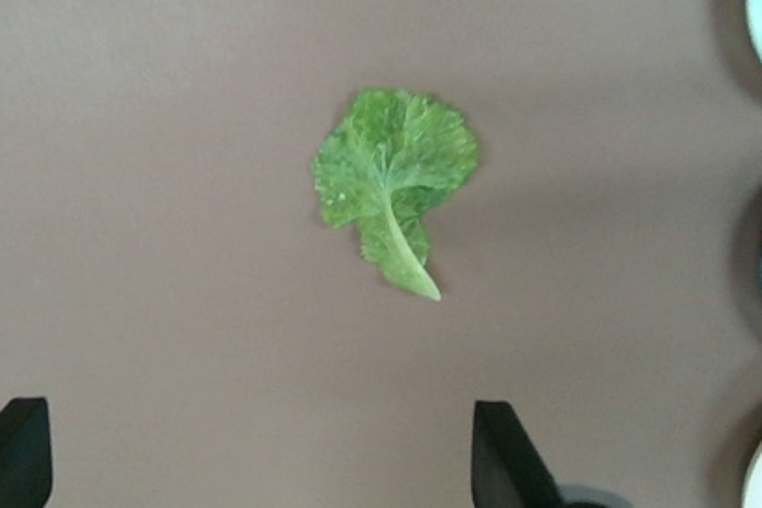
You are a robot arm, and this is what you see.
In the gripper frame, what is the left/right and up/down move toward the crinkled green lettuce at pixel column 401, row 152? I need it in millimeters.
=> Move 84 mm right and 41 mm up.
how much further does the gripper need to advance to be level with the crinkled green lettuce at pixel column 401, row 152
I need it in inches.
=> It's 15.8 in.
